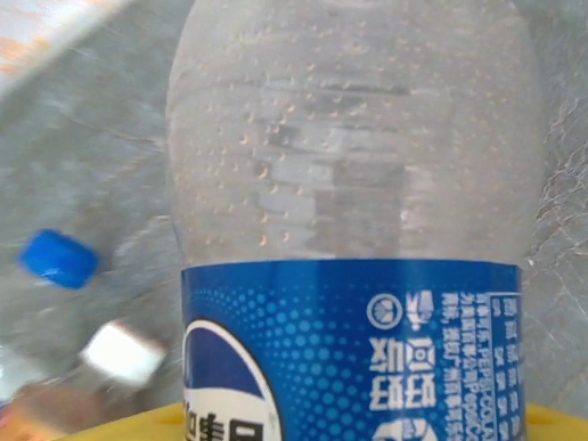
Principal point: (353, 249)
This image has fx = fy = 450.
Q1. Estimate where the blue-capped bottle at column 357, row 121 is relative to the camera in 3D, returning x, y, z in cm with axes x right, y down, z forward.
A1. (0.1, -1.9, 6.5)

